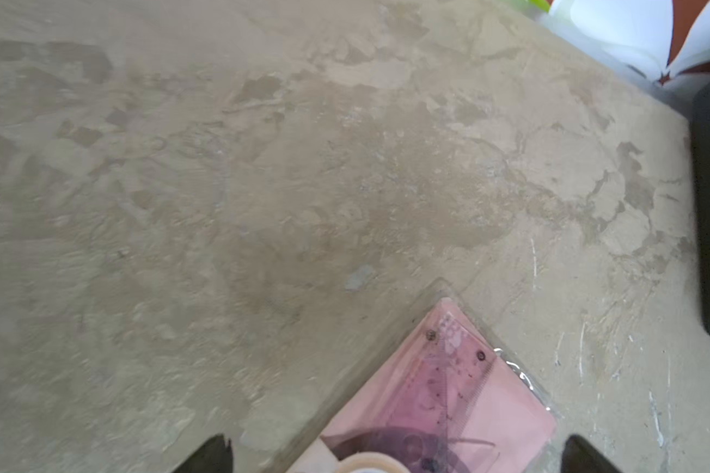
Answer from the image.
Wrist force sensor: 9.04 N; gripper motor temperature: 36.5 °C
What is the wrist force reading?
9.04 N
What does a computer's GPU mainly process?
Graphics and parallel calculations
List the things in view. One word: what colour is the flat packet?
Pink
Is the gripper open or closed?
It looks open
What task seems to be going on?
The gripper seems to be reaching for a flat packet on the surface.
Quick sanity check: is the point near 493,441 closer than 15 cm to the end effector tips?
Yes
